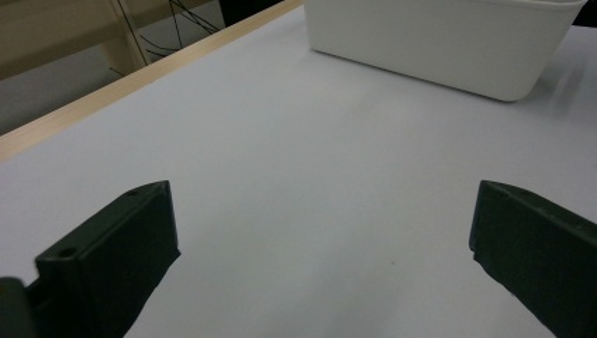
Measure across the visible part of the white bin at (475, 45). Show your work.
True span ~ 24.1 cm
Edges: (321, 50), (554, 50)
Apparent span = 554 - 321 = 233 px
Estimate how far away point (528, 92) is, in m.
0.298
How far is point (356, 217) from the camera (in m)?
0.226
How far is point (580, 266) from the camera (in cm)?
6.3
